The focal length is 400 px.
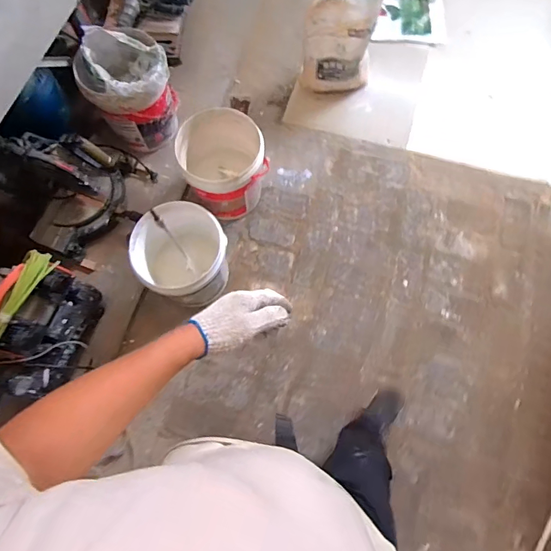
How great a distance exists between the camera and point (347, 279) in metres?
1.672

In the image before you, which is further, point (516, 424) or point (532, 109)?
point (532, 109)

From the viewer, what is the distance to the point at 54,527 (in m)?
0.228

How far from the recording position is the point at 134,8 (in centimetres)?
153.6

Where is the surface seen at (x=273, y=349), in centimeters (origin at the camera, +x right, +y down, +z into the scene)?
(-1.0, 27.7, 159.1)

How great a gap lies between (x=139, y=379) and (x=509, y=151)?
2318 millimetres

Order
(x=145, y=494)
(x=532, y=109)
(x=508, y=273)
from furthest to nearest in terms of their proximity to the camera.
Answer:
(x=532, y=109) → (x=508, y=273) → (x=145, y=494)

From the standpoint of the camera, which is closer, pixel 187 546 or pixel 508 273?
pixel 187 546

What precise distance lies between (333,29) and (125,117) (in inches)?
36.69

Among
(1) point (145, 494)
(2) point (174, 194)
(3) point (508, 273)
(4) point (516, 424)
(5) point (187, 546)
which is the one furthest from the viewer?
(2) point (174, 194)

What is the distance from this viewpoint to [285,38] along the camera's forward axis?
6.947ft

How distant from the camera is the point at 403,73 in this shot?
2031 millimetres

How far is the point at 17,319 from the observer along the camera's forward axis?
3.714 feet

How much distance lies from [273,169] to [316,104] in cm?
42.0

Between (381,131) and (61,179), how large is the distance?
145.3 cm

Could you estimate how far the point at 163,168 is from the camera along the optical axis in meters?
1.770

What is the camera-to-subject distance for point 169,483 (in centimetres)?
28.8

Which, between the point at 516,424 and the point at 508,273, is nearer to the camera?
the point at 516,424

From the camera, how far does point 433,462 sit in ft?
4.876

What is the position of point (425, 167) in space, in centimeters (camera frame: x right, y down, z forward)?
(68.3, -50.0, 182.3)

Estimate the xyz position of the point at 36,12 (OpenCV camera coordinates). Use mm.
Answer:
(-720, -795, 1139)

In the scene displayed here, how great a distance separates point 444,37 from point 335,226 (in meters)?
1.286

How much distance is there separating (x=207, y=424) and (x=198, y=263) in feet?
1.933
